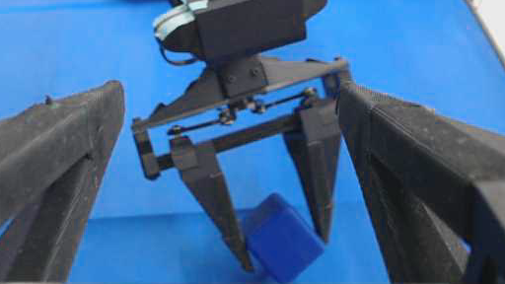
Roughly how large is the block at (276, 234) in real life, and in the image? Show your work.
Actual size ≈ 5.0 cm
Edge pixels: (253, 210), (306, 267)
Apparent size = √((306 - 253)² + (267 - 210)²) = 78 px
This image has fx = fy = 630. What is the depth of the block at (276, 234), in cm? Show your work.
Depth = focal length × actual size / apparent size = 630 × 5.0 / 78 = 40.4 cm
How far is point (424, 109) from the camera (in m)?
0.13
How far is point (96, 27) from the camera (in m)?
0.63
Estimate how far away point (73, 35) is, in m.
0.62
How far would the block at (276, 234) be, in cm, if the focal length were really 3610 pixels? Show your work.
Depth = focal length × actual size / apparent size = 3610 × 5.0 / 78 = 231.4 cm
